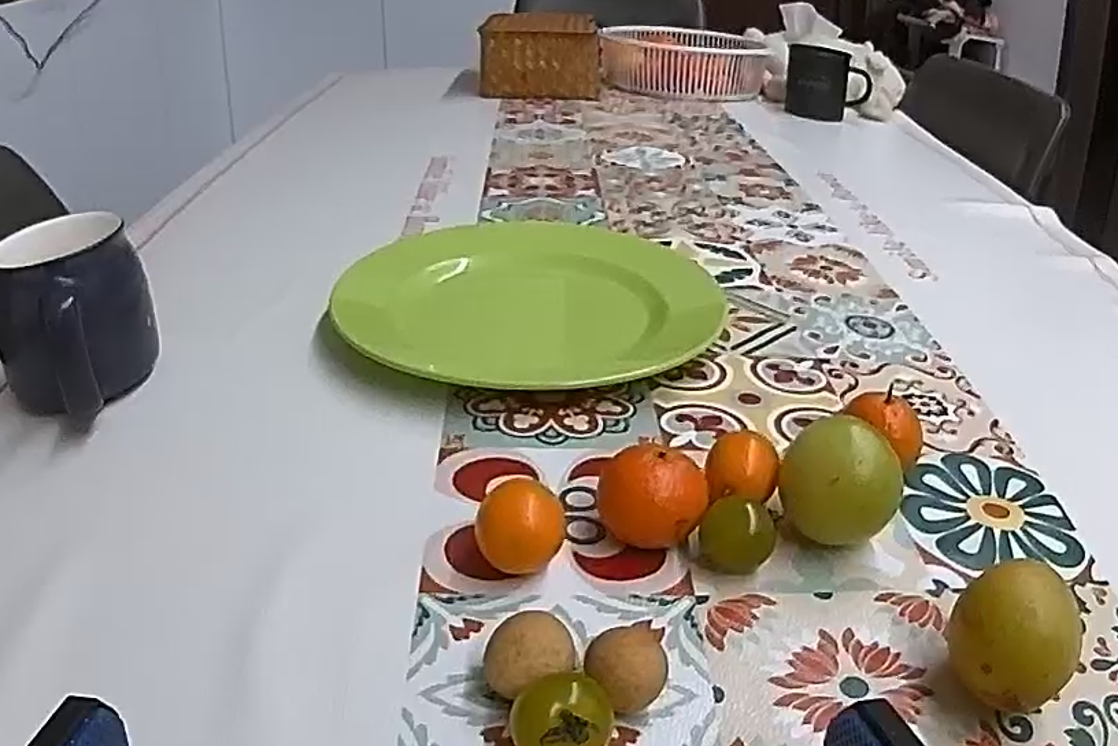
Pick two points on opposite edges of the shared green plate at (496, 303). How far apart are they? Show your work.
Physical size ≈ 21.6 cm
Edges: (331, 298), (725, 313)
Size in the image = √((725 − 331)² + (313 − 298)²) = 394 px
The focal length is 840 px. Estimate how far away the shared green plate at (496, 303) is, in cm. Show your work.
Depth = focal length × physical size / size in the image = 840 × 21.6 / 394 = 46.1 cm
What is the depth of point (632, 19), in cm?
138.7
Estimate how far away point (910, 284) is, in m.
0.53
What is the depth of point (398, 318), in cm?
45.9
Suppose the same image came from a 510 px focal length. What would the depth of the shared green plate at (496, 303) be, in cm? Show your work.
Depth = focal length × physical size / size in the image = 510 × 21.6 / 394 = 28.0 cm
